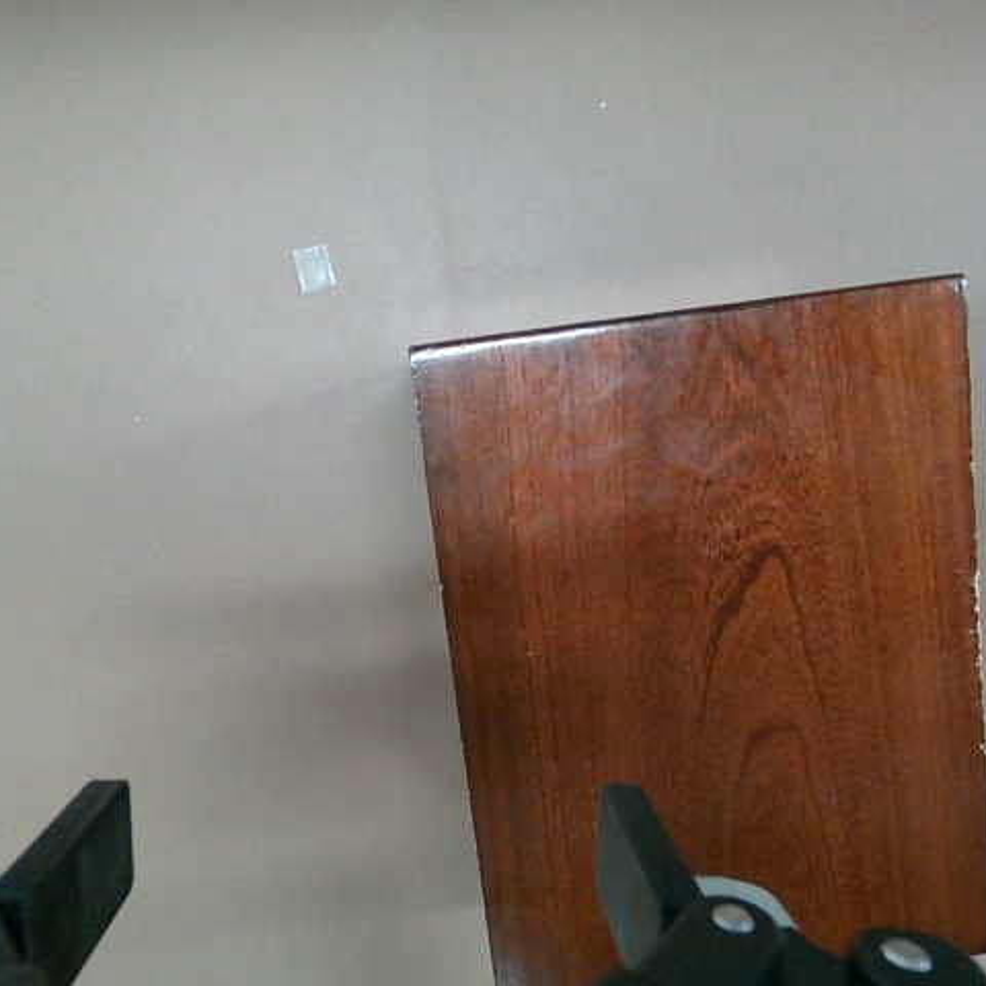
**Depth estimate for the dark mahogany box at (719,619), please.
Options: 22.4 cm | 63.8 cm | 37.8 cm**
37.8 cm

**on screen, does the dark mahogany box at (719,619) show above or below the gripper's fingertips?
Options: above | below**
above

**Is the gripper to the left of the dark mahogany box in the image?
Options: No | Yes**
Yes

